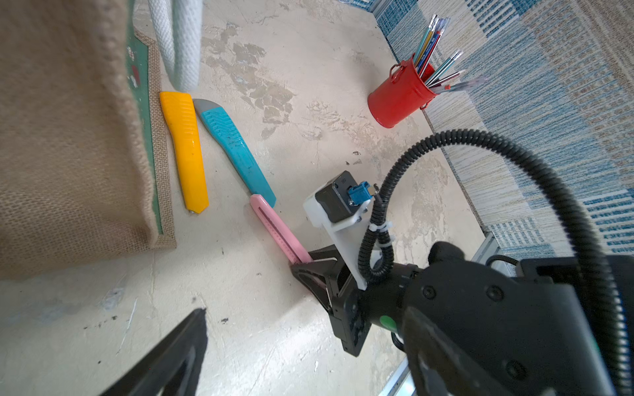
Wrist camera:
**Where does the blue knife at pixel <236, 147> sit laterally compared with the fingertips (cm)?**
Left: 9.0 cm.

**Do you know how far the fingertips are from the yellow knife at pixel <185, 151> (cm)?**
~23.5 cm.

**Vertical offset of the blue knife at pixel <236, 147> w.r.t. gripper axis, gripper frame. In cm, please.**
Up: 0.8 cm.

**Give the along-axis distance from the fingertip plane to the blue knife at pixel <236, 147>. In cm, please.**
~21.7 cm.

